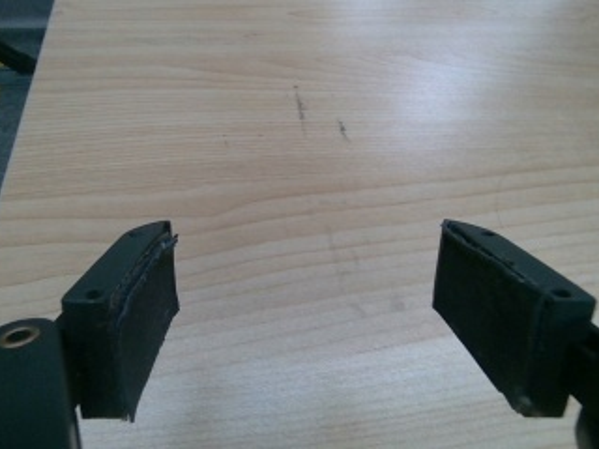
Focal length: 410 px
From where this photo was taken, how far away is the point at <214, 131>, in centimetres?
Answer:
20.8 cm.
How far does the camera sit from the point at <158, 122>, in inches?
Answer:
8.1 in.
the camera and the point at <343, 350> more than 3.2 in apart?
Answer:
Yep.
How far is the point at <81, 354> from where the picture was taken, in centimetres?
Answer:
6.6 cm.
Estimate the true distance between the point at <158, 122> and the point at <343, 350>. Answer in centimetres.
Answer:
14.6 cm.
